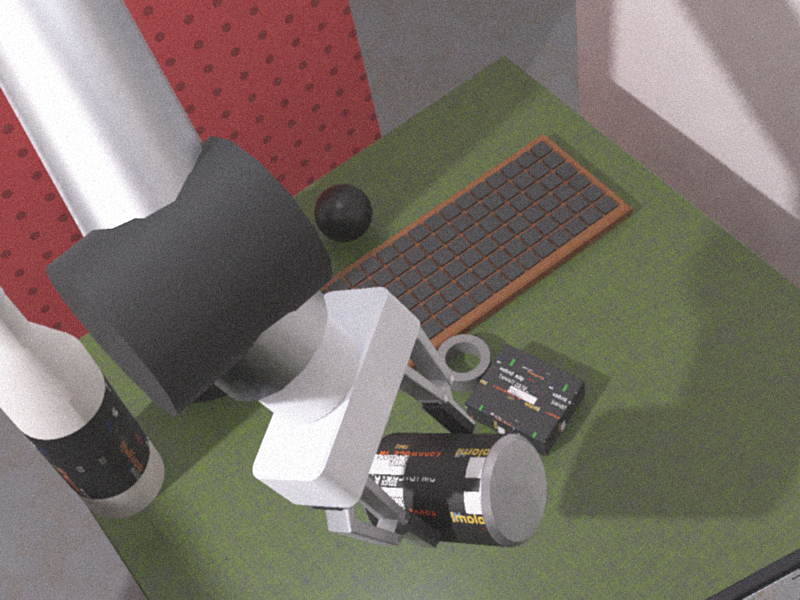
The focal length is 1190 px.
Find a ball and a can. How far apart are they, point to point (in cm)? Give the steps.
Ball: at (343, 212), depth ≈ 112.6 cm
Can: at (465, 484), depth ≈ 76.4 cm
Difference in the image plane ≈ 22.3 cm
Depth difference = 112.6 − 76.4 = 36.2 cm
Straight-line distance = √(difference in the image plane² + depth difference²) = √(22.3² + 36.2²) = 42.5 cm
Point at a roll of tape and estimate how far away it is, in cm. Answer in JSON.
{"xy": [462, 347], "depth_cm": 107.0}
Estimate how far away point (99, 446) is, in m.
0.945
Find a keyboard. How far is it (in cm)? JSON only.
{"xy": [489, 241], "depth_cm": 112.3}
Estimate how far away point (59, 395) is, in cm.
88.3
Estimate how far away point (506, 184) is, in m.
1.159
